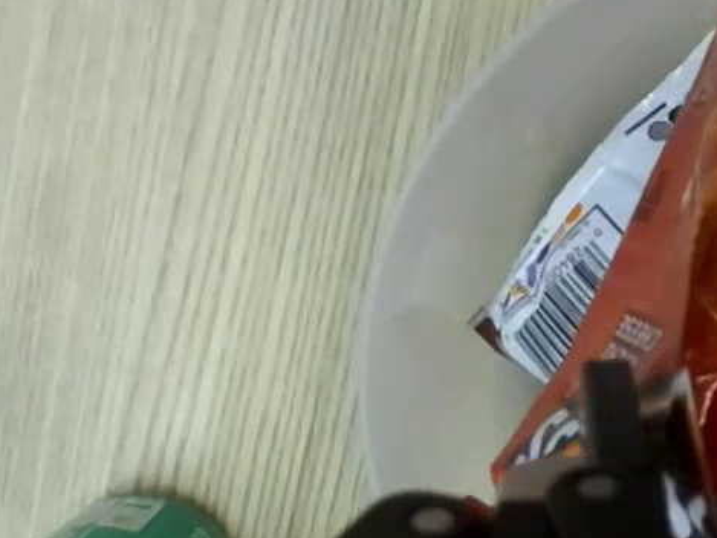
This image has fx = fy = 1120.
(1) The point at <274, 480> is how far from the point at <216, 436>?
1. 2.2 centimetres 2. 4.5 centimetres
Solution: 1. 2.2 centimetres
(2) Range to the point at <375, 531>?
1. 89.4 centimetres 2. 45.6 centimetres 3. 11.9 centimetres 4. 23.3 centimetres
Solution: 3. 11.9 centimetres
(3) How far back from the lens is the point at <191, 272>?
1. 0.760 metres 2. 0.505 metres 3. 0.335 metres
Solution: 3. 0.335 metres
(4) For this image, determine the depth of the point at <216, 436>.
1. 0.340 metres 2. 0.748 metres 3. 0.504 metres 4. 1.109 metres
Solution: 1. 0.340 metres
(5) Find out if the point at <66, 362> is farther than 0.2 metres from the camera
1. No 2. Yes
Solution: 2. Yes
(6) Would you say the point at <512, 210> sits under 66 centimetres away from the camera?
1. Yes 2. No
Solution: 1. Yes
